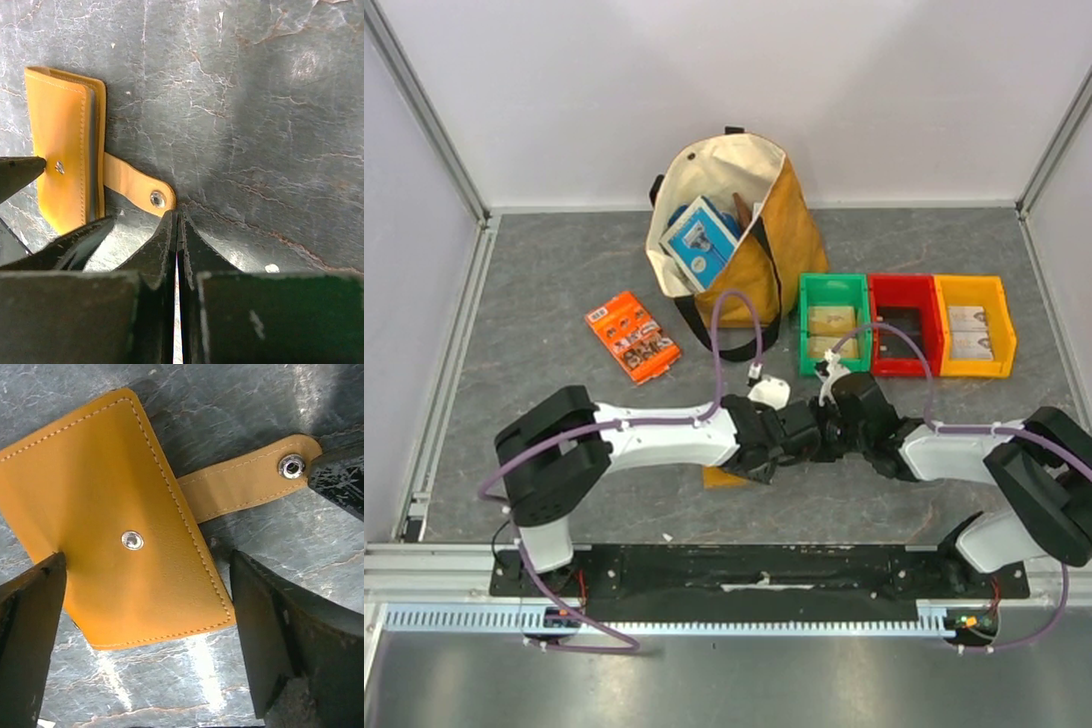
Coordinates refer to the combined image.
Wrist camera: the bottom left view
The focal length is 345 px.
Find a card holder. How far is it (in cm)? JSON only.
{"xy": [112, 527], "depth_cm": 13.6}
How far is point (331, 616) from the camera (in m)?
0.08
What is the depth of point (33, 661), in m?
0.11
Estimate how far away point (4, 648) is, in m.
0.09
